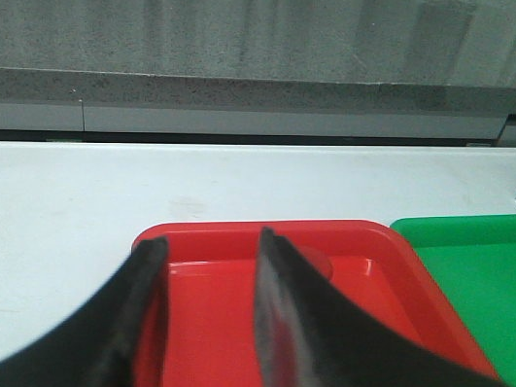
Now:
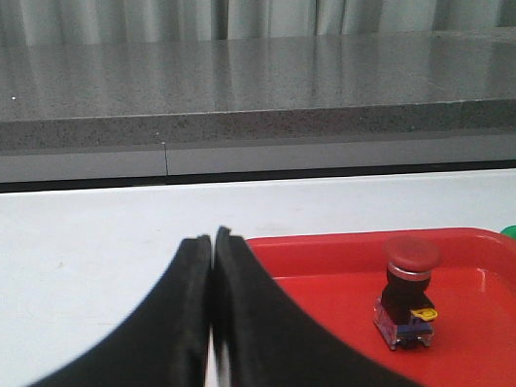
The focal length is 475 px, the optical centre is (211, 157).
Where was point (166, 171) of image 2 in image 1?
[83, 127]
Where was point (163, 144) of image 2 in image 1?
[80, 101]
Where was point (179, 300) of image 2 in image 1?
on the gripper
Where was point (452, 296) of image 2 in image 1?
[340, 286]
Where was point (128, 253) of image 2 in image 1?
[37, 226]
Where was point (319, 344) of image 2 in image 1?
on the gripper
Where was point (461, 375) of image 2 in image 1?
hidden
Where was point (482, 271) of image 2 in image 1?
[369, 261]
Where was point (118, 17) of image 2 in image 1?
out of view
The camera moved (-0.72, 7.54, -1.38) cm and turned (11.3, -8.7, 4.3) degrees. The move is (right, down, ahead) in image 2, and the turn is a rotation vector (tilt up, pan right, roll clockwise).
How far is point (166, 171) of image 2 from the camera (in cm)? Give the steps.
In image 1: (83, 127)
Lens distortion: small
Corrected for the turn = (83, 127) rotated by (-11.3, 8.7, -4.3) degrees = (159, 228)
Parallax in y = 228 − 171 = 57 px
Pixels from centre = 228 − 157 = 71 px
Depth = (focal length × move down − pixels from centre × move ahead) / parallax = (475 × 7.54 − 71 × (-1.38)) / 57 = (3581.5 − (-97.98)) / 57 = 3679.48 / 57 = 64.6 cm
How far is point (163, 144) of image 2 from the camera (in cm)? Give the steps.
In image 1: (80, 101)
Lens distortion: small
Corrected for the turn = (80, 101) rotated by (-11.3, 8.7, -4.3) degrees = (155, 202)
Parallax in y = 202 − 144 = 58 px
Pixels from centre = 202 − 157 = 45 px
Depth = (focal length × move down − pixels from centre × move ahead) / parallax = (475 × 7.54 − 45 × (-1.38)) / 58 = (3581.5 − (-62.1)) / 58 = 3643.6 / 58 = 62.8 cm
